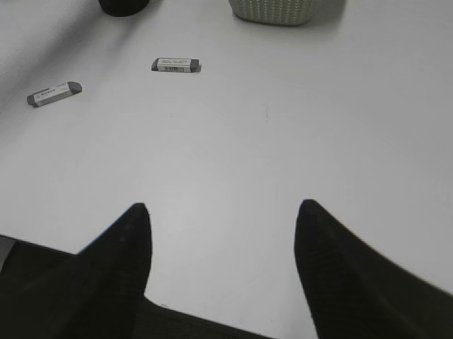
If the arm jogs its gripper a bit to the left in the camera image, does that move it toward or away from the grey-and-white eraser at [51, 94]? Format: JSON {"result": "toward"}
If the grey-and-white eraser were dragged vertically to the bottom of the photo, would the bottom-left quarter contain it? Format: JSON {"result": "yes"}
